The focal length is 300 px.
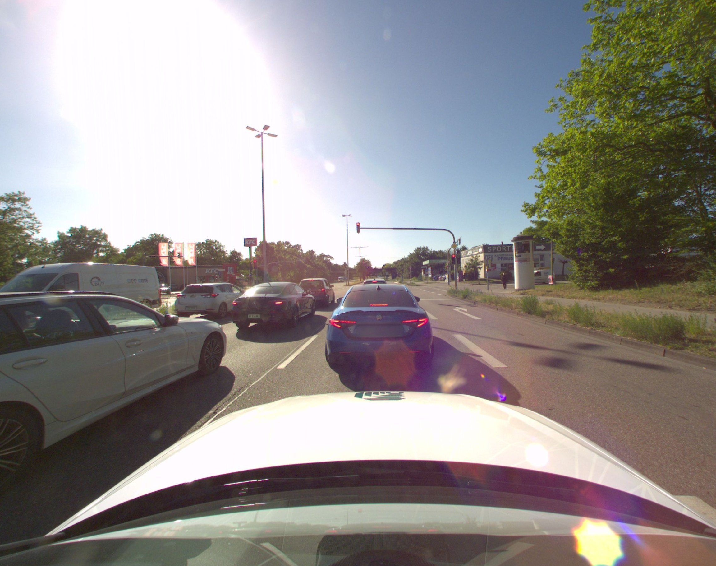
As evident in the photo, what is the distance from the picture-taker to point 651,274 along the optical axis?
12.6 metres

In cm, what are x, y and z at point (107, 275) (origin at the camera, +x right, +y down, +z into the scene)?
(-1101, -35, 1405)

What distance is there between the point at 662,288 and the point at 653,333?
640 centimetres

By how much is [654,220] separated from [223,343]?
17.3 m

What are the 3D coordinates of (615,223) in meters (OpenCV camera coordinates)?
(11.39, -2.58, 12.56)

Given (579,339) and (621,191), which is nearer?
(579,339)

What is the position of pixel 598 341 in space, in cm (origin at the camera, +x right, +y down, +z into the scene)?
(561, 134, 672)

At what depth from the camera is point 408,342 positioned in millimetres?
4596

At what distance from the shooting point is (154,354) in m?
3.82

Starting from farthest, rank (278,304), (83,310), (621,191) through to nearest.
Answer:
(621,191), (278,304), (83,310)

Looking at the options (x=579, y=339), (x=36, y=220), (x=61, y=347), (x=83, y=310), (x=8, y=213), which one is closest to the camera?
(x=61, y=347)

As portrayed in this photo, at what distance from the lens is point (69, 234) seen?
8236 centimetres

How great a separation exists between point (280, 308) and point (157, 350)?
17.2ft

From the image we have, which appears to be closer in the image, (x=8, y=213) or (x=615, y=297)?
(x=615, y=297)

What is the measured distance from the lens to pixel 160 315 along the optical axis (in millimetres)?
4202

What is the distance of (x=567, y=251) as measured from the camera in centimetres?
1552

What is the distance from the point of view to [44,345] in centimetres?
271

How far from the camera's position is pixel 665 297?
10.3 meters

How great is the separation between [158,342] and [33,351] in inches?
51.1

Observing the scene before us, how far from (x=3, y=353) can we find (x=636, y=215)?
18970 millimetres

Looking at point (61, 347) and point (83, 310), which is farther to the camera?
point (83, 310)

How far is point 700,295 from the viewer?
949 centimetres

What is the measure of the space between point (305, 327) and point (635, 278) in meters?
14.7
